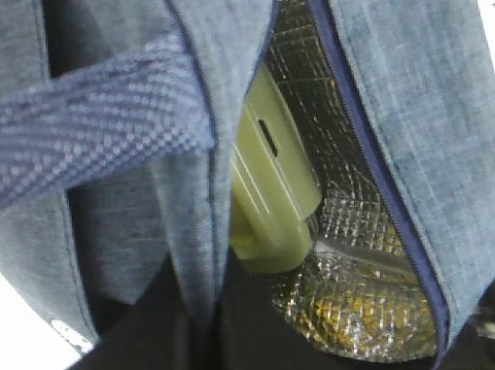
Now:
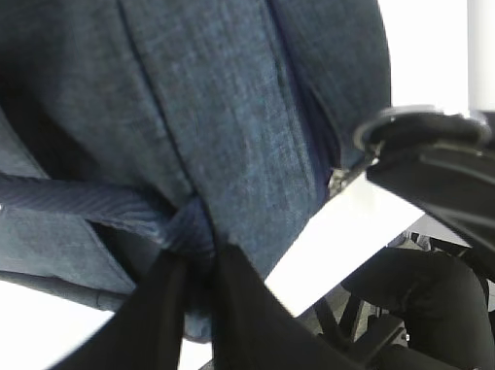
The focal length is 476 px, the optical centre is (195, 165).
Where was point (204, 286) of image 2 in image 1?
moved
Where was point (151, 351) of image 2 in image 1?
on the gripper
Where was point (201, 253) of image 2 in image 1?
moved
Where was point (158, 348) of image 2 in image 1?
on the gripper
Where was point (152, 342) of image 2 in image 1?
on the gripper
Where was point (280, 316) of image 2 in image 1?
on the gripper
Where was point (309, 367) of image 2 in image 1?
on the gripper
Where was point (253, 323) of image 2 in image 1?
on the gripper
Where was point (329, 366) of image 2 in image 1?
on the gripper
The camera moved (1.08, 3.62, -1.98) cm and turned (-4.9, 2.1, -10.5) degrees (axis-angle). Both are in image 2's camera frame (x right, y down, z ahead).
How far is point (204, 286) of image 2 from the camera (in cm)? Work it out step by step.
Same point in image 1: it moved, so can't triangulate
Depth by eye ≈ 11.8 cm
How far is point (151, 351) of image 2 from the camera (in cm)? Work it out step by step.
Same point in image 1: it moves with the camera, so can't triangulate
Depth by eye ≈ 7.3 cm
